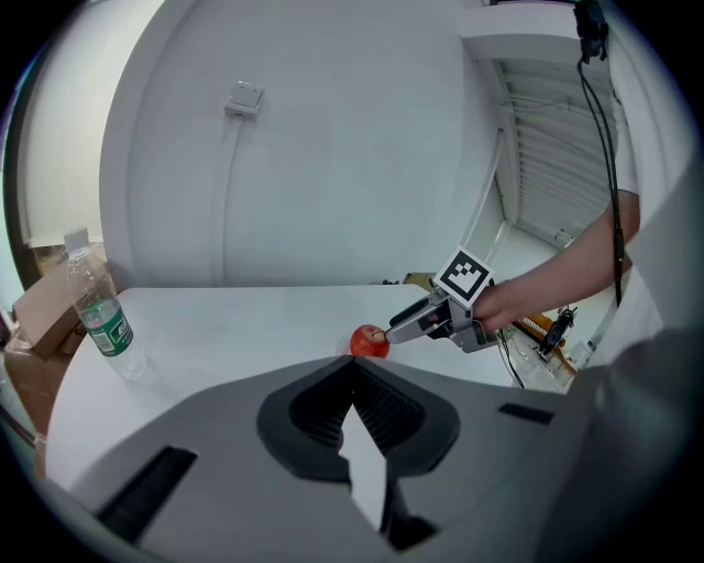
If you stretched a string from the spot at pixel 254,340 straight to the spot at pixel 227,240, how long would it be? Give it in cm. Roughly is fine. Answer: 32 centimeters
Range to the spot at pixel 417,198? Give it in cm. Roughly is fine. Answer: 78 centimeters
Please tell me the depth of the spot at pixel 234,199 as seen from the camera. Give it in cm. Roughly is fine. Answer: 37 centimeters
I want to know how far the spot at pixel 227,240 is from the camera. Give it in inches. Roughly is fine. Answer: 16 inches
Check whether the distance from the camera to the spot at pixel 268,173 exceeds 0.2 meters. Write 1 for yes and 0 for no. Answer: 1
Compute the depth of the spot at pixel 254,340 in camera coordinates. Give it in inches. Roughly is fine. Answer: 11 inches
